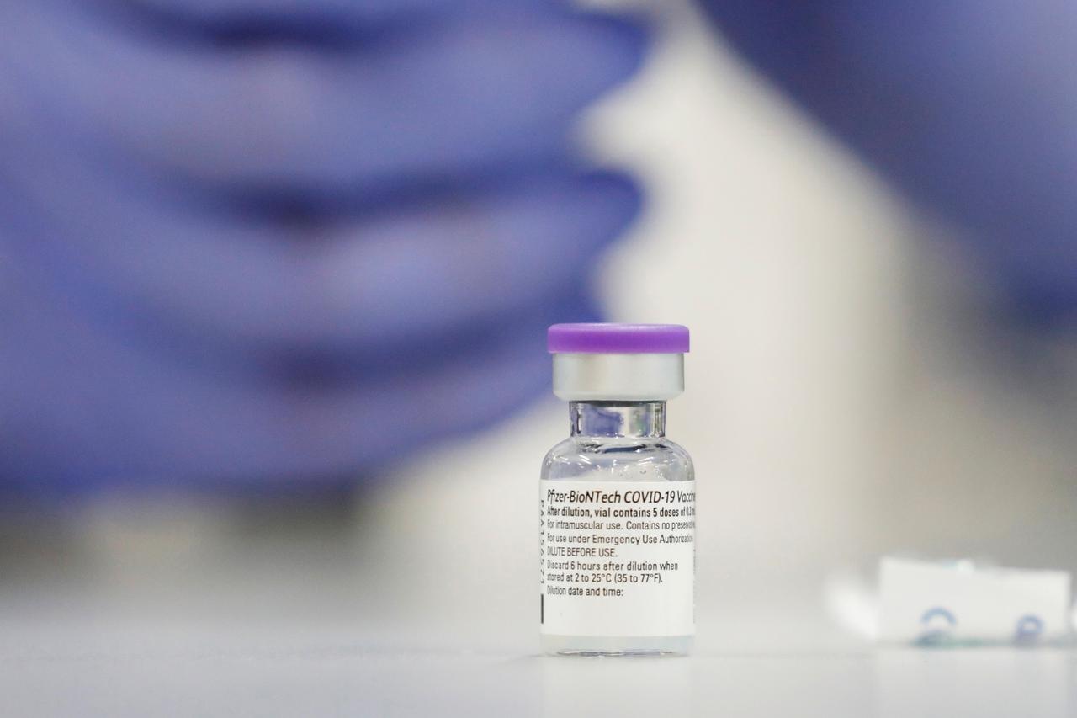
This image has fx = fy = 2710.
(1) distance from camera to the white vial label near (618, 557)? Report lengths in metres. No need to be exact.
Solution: About 0.29 m.
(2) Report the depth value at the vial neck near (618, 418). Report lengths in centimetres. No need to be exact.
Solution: About 29 cm.
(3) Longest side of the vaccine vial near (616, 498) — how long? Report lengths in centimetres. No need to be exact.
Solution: About 3 cm.
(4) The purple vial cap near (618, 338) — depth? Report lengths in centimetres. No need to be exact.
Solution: About 29 cm.
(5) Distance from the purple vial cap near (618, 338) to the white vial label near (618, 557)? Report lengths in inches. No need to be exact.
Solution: About 1 in.
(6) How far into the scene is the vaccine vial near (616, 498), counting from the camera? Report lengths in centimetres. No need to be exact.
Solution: About 29 cm.
